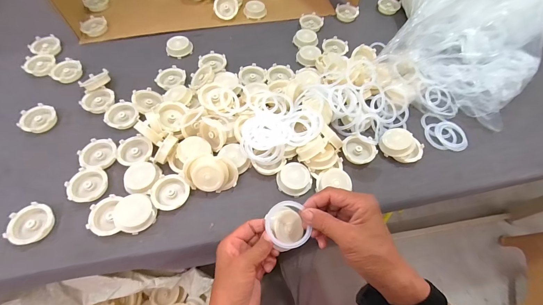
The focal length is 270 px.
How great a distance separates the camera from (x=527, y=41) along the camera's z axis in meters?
0.58

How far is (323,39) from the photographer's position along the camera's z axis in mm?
621

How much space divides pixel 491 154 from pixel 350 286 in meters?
0.35

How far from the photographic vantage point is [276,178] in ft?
1.45

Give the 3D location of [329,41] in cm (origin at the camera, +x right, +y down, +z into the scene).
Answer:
(13.6, -26.0, 62.0)

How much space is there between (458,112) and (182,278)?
2.101 feet

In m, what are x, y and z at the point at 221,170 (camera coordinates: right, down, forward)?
(-0.077, 0.027, 0.408)

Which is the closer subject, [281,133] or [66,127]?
[281,133]

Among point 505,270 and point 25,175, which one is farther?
point 505,270

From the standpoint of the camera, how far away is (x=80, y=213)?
399 mm

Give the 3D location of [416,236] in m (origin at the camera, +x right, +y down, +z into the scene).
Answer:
(0.558, 0.322, 1.022)

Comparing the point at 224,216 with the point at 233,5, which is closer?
the point at 224,216

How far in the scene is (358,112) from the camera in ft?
1.60

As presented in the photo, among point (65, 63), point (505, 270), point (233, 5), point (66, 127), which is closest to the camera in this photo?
point (66, 127)

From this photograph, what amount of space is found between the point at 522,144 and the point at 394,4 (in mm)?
465

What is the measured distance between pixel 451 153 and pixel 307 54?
34.6 cm

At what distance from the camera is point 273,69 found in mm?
561

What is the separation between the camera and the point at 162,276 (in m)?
0.51

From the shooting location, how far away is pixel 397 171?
459mm

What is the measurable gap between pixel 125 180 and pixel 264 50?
412 millimetres

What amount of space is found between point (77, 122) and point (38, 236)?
0.718 ft

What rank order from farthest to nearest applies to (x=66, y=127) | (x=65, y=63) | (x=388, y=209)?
(x=65, y=63) → (x=66, y=127) → (x=388, y=209)

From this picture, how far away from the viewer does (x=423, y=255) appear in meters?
1.00
